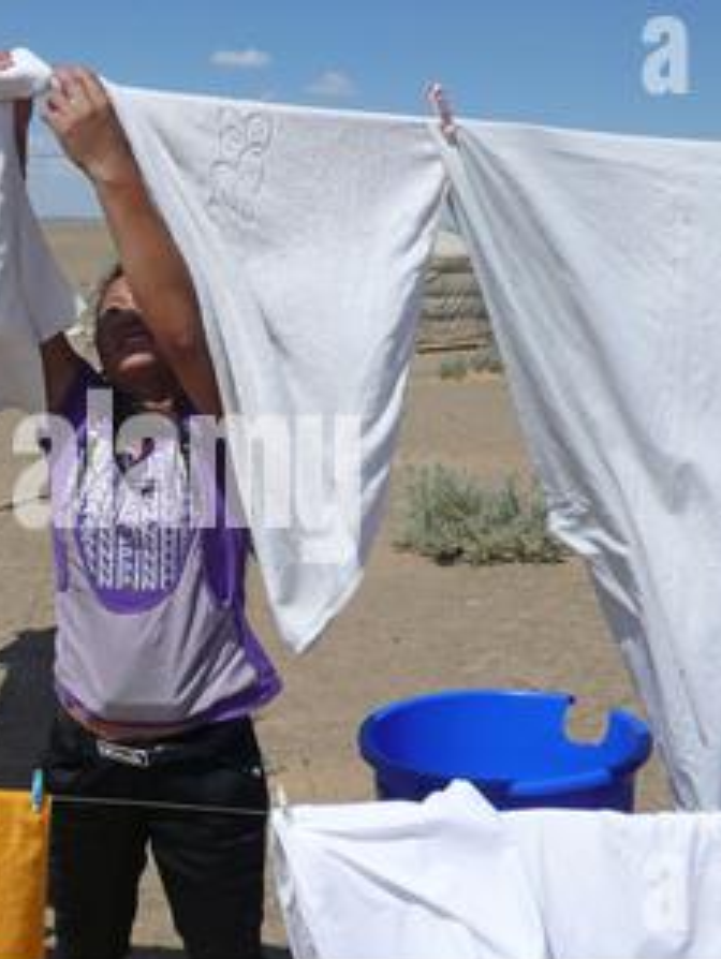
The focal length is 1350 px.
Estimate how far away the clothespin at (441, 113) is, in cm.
208.4
